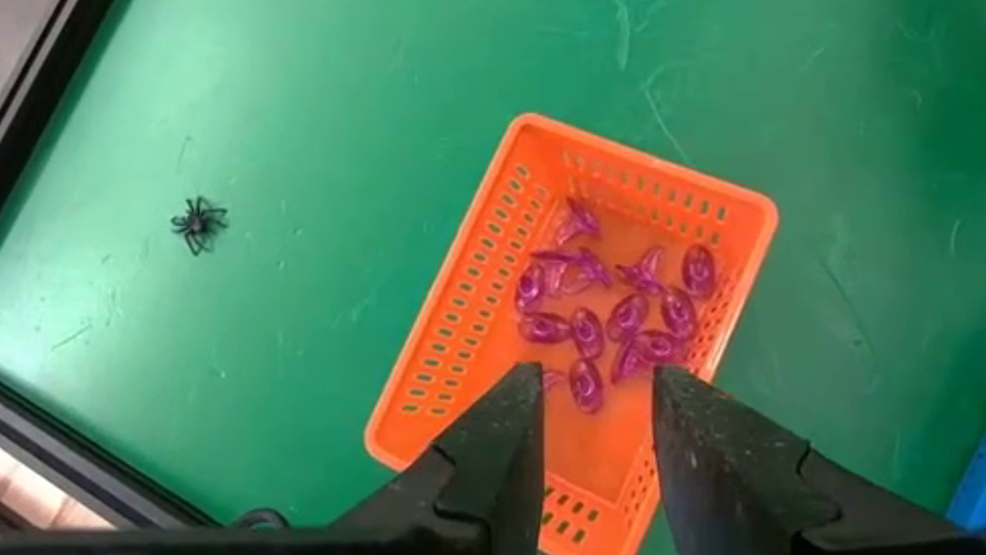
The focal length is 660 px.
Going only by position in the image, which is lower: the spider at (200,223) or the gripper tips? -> The gripper tips are lower in the image.
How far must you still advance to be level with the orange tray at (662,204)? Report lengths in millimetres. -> About 174 millimetres, forward only.
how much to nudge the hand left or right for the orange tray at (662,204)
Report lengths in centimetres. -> About 4.1 centimetres to the right.
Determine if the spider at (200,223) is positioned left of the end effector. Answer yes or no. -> Yes
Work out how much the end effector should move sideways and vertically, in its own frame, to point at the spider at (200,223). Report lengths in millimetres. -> You'd move 201 millimetres to the left and 40 millimetres down.
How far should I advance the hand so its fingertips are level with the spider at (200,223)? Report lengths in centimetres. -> 25.5 centimetres in the pointing direction.
